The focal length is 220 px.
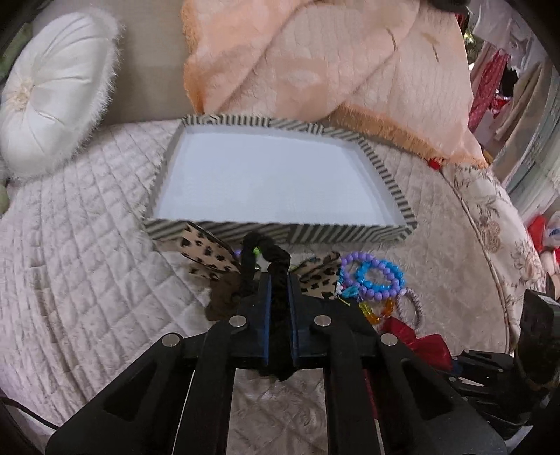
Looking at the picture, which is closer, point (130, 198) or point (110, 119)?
point (130, 198)

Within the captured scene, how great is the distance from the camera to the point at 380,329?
7.50 inches

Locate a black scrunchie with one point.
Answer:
(263,247)

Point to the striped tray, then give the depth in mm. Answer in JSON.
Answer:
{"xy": [280, 232], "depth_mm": 213}

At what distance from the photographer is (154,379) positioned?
1.84 inches

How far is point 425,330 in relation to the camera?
199 mm

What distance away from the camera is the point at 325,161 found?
13.59 inches

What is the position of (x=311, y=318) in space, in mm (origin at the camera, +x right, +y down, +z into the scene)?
(14, 37, 83)

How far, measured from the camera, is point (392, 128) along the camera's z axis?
41.7 centimetres

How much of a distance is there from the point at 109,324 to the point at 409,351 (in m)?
0.230

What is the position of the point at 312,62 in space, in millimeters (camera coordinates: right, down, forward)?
(64, -309, 308)

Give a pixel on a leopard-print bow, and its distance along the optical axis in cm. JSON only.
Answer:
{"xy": [207, 252], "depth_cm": 16.9}

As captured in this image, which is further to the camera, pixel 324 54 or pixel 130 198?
pixel 324 54

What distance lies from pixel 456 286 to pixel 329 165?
11.68 inches

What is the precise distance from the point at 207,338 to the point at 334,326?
0.048 metres

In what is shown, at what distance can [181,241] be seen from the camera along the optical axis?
16.2 cm

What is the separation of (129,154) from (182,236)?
0.251 meters

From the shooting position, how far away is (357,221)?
279 mm

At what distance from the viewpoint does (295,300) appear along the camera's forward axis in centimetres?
9.4

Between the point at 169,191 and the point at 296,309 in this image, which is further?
the point at 169,191
